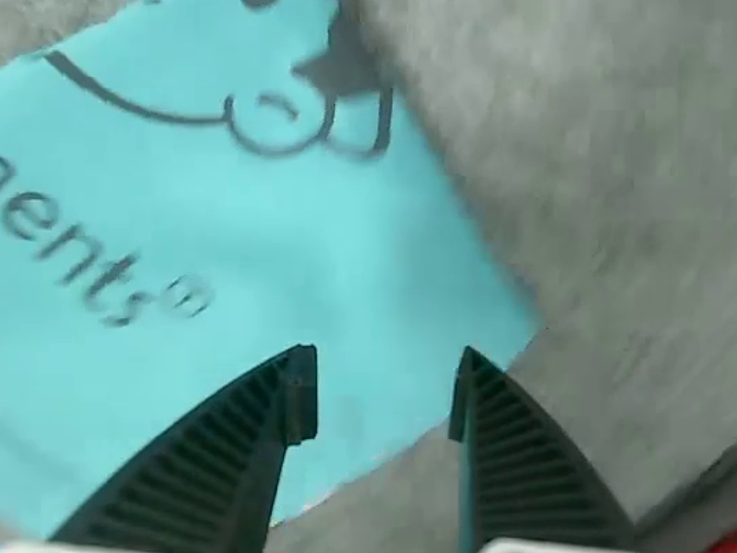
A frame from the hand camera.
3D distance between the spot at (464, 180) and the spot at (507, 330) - 5 centimetres
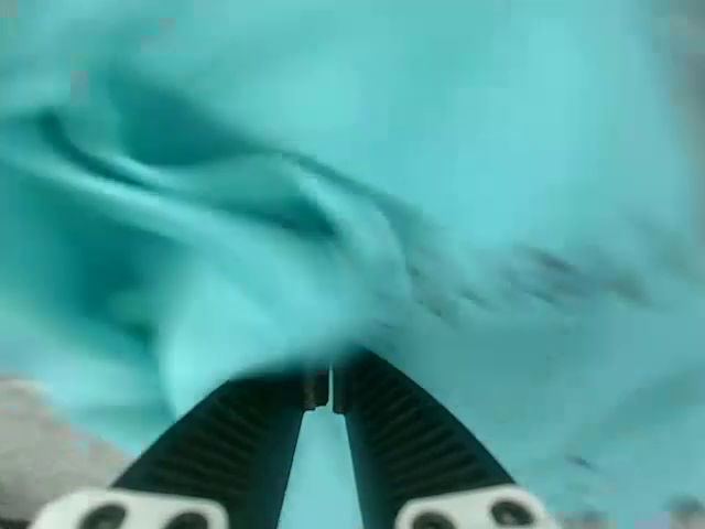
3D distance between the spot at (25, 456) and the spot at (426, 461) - 18 centimetres
